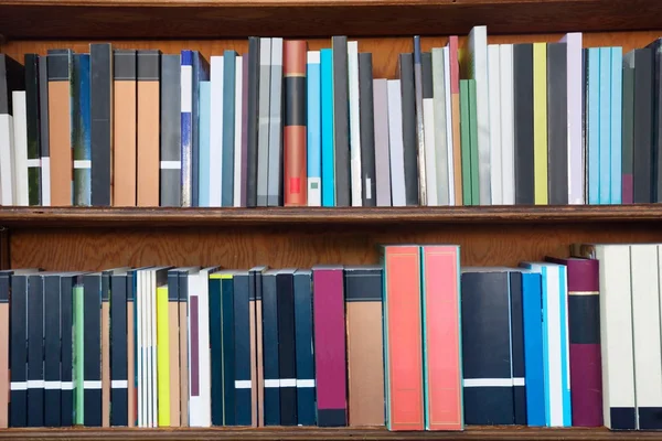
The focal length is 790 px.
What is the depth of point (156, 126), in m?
1.26
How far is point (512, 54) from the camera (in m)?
1.25
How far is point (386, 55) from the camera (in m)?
1.46
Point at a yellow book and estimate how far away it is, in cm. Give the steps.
Pixel: (540, 122)
Edge pixels: (540, 43), (540, 204)
Apparent size = 204 - 43 = 161 px
Real size ≈ 25.2 cm
Depth = focal length × real size / apparent size = 790 × 25.2 / 161 = 123.7 cm
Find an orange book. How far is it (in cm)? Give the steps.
Pixel: (403, 337)
Edge pixels: (401, 245), (405, 428)
Apparent size = √((405 - 401)² + (428 - 245)²) = 183 px
Real size ≈ 28.5 cm
Depth = focal length × real size / apparent size = 790 × 28.5 / 183 = 123.0 cm
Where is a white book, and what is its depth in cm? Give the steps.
Pixel: (617, 329)
Edge pixels: (615, 245), (617, 428)
Apparent size = √((617 - 615)² + (428 - 245)²) = 183 px
Real size ≈ 28.2 cm
Depth = focal length × real size / apparent size = 790 × 28.2 / 183 = 121.7 cm
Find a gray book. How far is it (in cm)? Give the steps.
Pixel: (276, 127)
Edge pixels: (274, 204), (276, 39)
Apparent size = √((276 - 274)² + (204 - 39)²) = 165 px
Real size ≈ 25.9 cm
Depth = focal length × real size / apparent size = 790 × 25.9 / 165 = 124.0 cm
